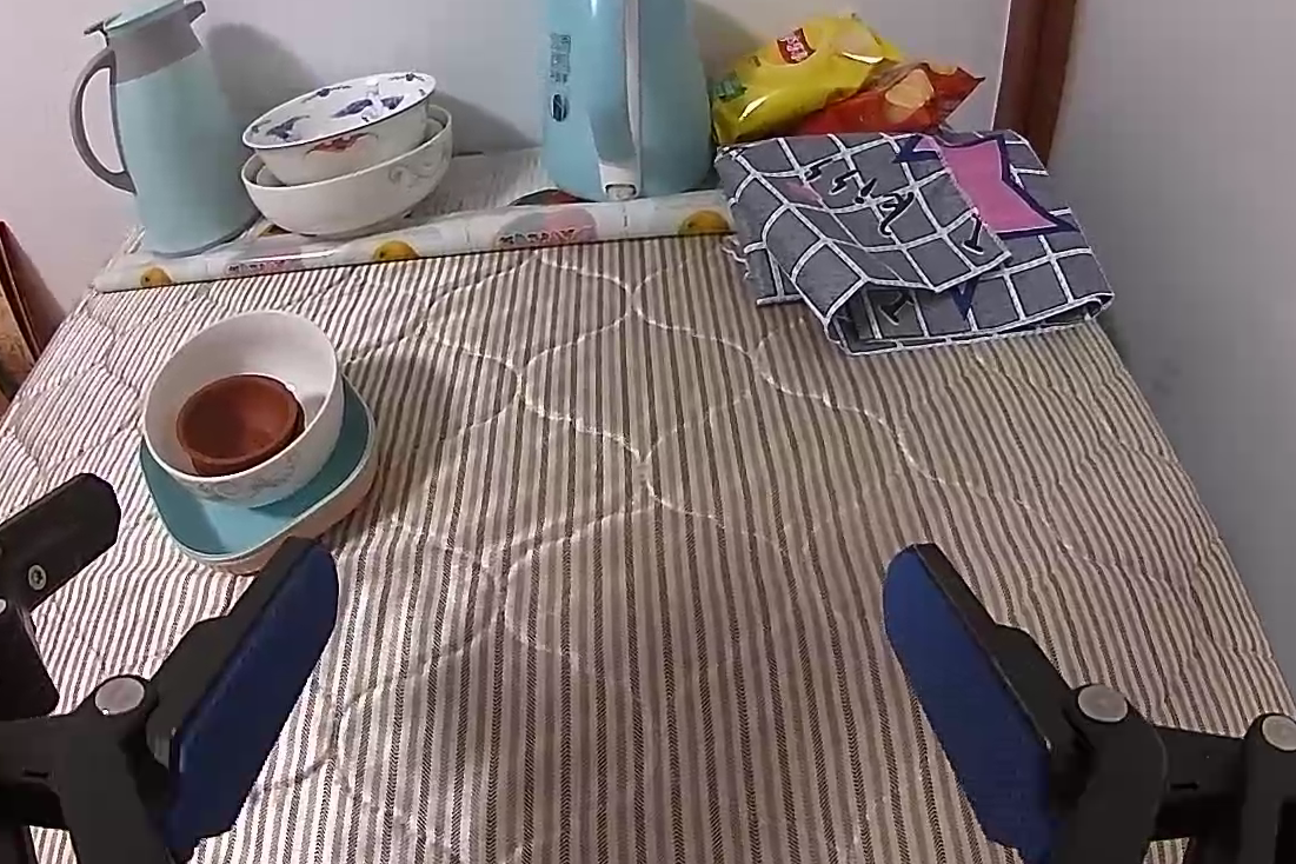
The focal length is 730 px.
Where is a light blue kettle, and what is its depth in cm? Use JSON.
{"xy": [626, 92], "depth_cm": 48.4}
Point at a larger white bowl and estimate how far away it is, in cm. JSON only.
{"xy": [325, 208], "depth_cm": 54.0}
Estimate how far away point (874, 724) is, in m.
0.281
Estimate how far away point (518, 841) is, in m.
0.256
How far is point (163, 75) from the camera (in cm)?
52.3
